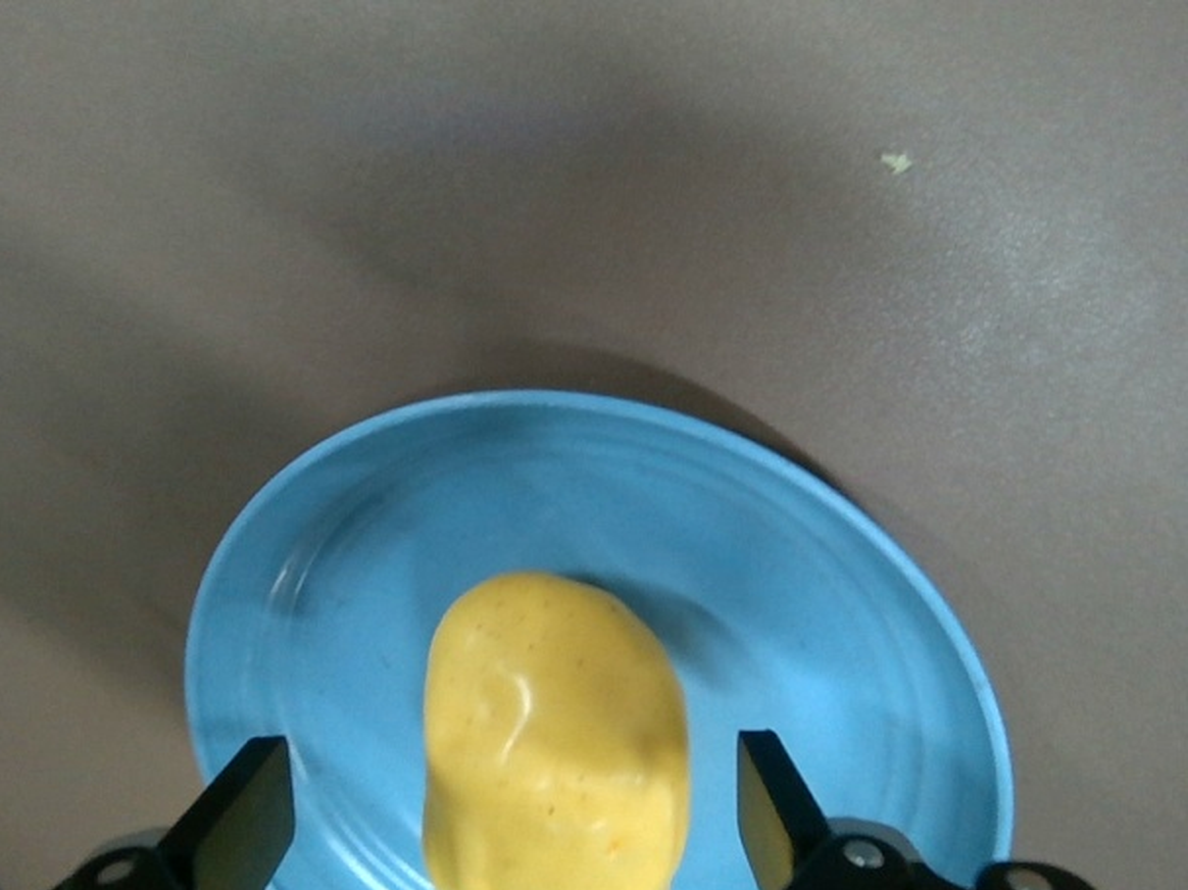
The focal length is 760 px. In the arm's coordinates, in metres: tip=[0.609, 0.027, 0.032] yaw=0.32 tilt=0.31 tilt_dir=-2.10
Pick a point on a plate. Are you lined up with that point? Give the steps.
Plate: at (802, 628)
Where the gripper would land: (515, 749)
Offset right in the picture ≈ 0.060 m
Offset up in the picture ≈ 0.018 m
Picture right, in the arm's axes = (cos(yaw), sin(yaw)) = (cos(0.32), sin(0.32)) = (0.949, 0.315)
Picture up, in the arm's axes = (-sin(yaw), cos(yaw)) = (-0.315, 0.949)
Move = offset right * picture right + offset up * picture up = 0.060 * (0.949, 0.315) + 0.018 * (-0.315, 0.949) = (0.051, 0.036) m
Target = tip + move = (0.609, 0.027) + (0.051, 0.036) = (0.660, 0.063) m
Distance to move = sqrt(0.051^2 + 0.036^2) = 0.062 m
Lined up (within 0.02 m)? 0.062 >= 0.02, so no
